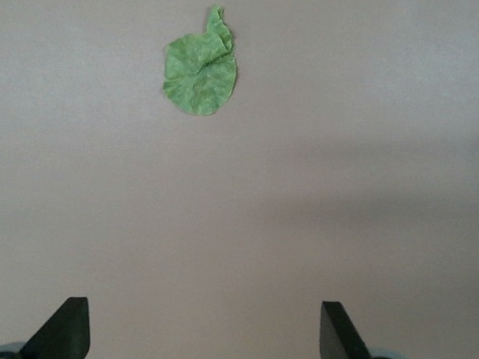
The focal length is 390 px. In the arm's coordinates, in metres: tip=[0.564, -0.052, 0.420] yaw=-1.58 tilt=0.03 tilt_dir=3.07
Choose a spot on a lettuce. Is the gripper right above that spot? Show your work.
Lettuce: pixel (200, 74)
Where the gripper would land: (224, 178)
Gap right in the image ≈ -0.031 m
Gap up in the image ≈ 0.151 m
Image right, in the arm's axes = (cos(yaw), sin(yaw)) = (cos(-1.58), sin(-1.58)) = (-0.009, -1.000)
Image up, in the arm's axes = (-sin(yaw), cos(yaw)) = (1.000, -0.009)
Move = gap right × image right + gap up × image up = -0.031 × (-0.009, -1.000) + 0.151 × (1.000, -0.009) = (0.151, 0.030) m
Goal = tip + move = (0.564, -0.052) + (0.151, 0.030) = (0.715, -0.022) m
Length of the move = √(0.151² + 0.030²) = 0.154 m
Lined up (within 0.02 m)? 0.154 ≥ 0.02, so no
